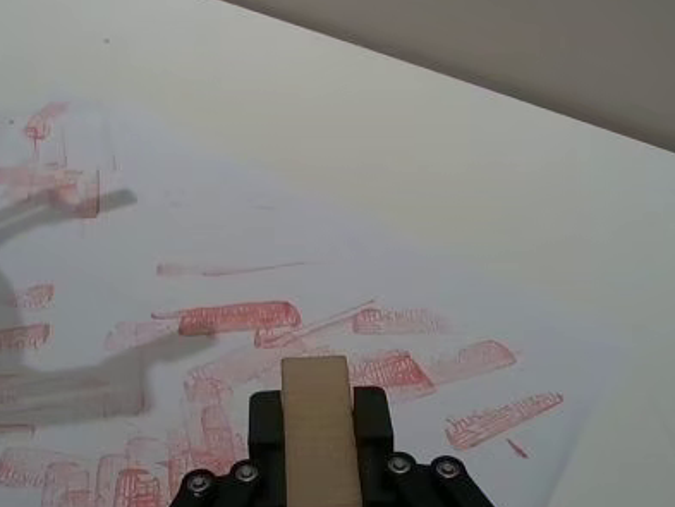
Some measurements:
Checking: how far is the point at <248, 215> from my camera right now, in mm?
278
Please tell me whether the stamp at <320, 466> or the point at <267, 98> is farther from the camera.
point at <267, 98>
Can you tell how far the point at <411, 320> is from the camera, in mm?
244
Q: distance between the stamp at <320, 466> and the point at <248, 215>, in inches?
5.8
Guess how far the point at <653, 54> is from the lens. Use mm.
336
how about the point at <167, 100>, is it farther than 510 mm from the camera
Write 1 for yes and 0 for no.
0
